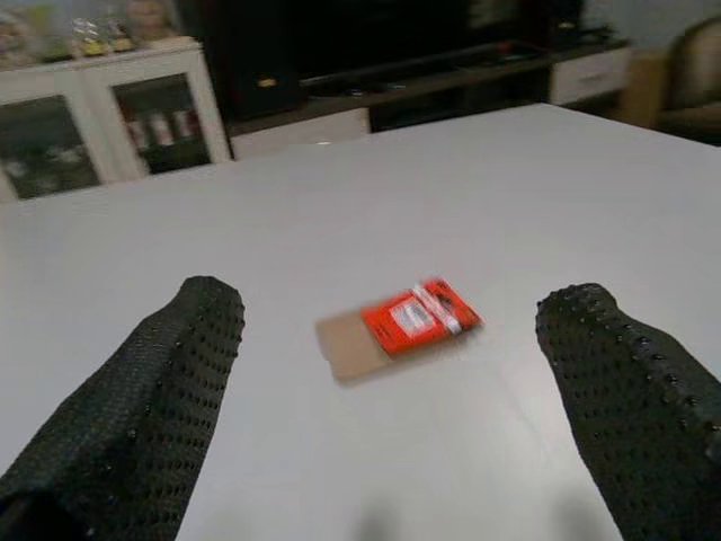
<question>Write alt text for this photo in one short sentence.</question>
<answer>Two dark, textured gripper fingers point toward a small orange-and-brown item on a white table.</answer>
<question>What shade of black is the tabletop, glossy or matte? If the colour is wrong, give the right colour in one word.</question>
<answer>White</answer>
<question>Which would the camera see as farther away: the spot at pixel (519, 428) or the spot at pixel (684, 361)?</question>
<answer>the spot at pixel (519, 428)</answer>
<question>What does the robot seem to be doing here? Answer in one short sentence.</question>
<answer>It seems to be reaching for a small packaged item on the table to pick it up.</answer>
